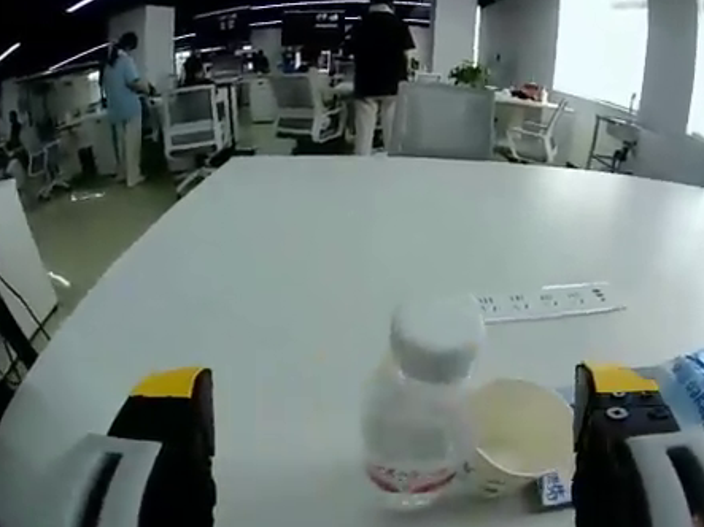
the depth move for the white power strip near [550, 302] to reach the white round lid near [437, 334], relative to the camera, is closer
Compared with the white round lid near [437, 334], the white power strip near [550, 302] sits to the right in the photo.
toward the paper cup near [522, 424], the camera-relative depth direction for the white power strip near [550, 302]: closer
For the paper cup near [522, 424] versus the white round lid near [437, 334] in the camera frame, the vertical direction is down.
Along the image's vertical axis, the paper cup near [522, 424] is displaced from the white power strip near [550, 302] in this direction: down.
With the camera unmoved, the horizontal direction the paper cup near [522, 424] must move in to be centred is left.
